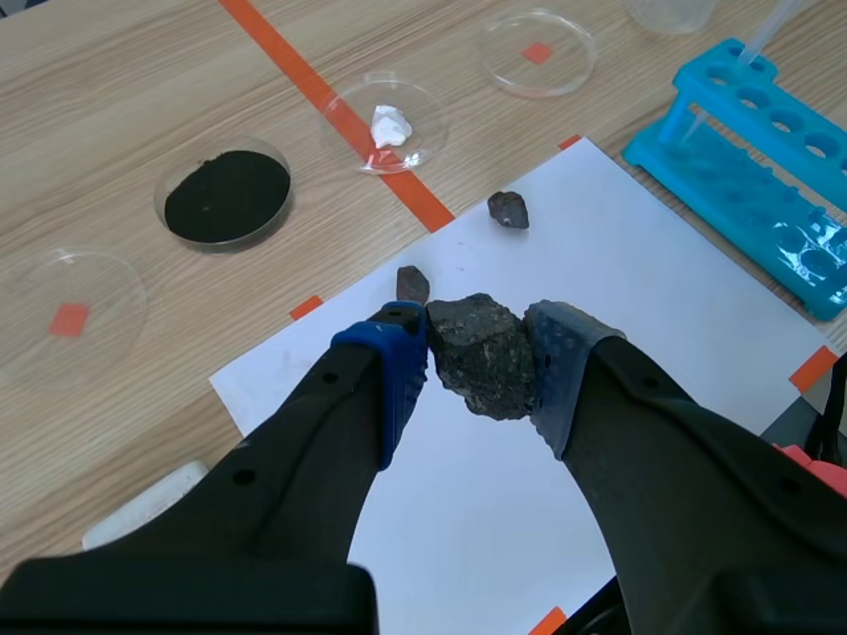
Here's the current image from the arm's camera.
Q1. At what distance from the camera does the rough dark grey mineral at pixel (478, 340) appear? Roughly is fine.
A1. Approximately 0.13 m.

